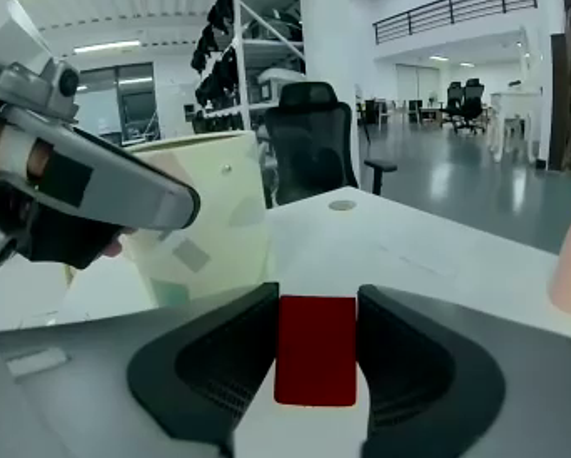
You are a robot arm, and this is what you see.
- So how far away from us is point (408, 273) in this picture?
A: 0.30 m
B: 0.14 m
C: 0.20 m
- A
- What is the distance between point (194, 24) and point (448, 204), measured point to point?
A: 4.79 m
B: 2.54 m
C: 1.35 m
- A
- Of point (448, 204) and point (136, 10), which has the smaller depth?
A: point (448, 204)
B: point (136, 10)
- A
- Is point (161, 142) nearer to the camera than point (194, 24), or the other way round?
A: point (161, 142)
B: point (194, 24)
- A
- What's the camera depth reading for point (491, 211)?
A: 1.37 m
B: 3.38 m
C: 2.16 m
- A
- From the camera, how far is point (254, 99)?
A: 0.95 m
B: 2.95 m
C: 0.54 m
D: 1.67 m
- D
